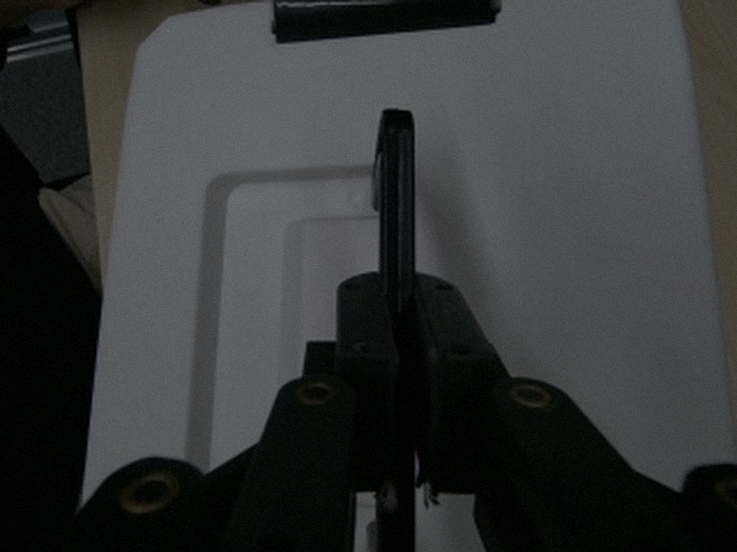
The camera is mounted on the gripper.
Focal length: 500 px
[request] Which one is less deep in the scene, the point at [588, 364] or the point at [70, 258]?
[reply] Closer: the point at [588, 364]
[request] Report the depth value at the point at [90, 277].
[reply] Approximately 46.1cm.
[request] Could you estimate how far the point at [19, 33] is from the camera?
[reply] 121.7cm from the camera.
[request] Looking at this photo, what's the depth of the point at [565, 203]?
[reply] Close to 12.7cm.
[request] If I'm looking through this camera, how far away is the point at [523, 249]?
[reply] Roughly 12.8cm from the viewpoint.
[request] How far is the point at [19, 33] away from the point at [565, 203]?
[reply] Straight line: 155.7cm.
